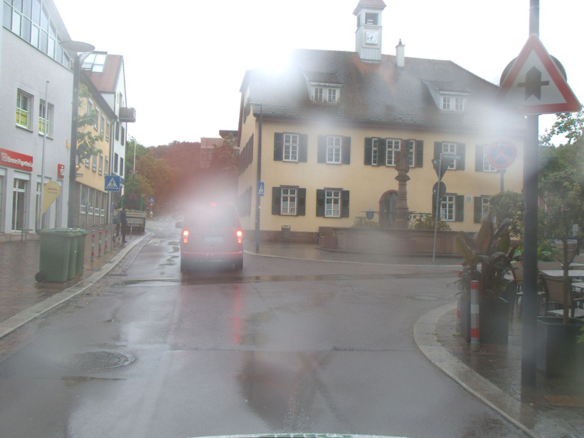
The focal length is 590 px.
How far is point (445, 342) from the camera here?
7.18 metres

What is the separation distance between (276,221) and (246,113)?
10964 millimetres

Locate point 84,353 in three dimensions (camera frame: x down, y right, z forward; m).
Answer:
(1.39, -2.24, 6.32)

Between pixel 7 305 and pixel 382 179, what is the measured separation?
28783mm

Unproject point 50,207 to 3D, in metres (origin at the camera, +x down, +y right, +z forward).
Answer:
(-0.53, -11.34, 27.38)

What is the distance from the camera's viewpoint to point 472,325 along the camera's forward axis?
666 cm

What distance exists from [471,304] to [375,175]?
29.5 meters

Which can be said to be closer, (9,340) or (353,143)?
(9,340)

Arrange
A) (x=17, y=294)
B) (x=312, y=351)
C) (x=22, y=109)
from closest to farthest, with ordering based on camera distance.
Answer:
(x=312, y=351), (x=17, y=294), (x=22, y=109)

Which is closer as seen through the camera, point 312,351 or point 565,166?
point 312,351

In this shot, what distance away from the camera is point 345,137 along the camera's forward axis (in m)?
35.5

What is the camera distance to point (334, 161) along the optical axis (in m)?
35.5

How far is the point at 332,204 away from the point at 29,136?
17.2m

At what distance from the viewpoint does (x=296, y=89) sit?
122ft

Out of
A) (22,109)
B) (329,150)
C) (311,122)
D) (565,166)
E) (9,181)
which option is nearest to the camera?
(9,181)

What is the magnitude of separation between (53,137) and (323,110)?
15.3 m

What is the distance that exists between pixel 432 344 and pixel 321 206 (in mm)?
28250

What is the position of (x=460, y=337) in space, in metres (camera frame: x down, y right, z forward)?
(1.36, 2.04, 7.21)

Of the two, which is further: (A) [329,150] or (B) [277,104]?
(A) [329,150]

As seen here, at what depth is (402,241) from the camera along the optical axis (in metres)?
23.6

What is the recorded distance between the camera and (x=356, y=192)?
35.7 meters

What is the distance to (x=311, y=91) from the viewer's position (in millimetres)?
36487

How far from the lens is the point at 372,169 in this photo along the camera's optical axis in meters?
35.8
